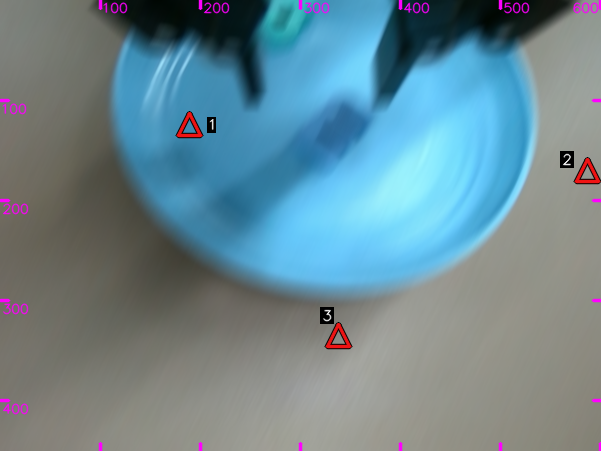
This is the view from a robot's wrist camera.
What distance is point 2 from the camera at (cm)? 19.4 cm
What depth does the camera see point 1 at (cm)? 17.8 cm
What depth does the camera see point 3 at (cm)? 16.4 cm
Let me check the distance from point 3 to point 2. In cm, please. 16.1 cm
